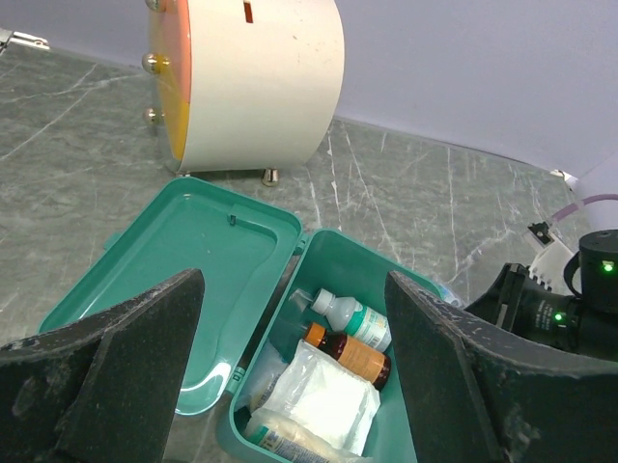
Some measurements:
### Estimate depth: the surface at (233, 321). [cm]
Approximately 32.4 centimeters.

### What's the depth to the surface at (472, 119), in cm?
The camera is 76.1 centimeters from the surface at (472, 119).

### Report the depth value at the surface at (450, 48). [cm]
Close to 62.7 centimeters.

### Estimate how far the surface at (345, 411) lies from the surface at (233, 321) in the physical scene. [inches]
Just about 6.0 inches.

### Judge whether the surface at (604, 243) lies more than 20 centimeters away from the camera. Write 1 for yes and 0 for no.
1

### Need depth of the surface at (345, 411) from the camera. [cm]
It's about 37.5 centimeters away.

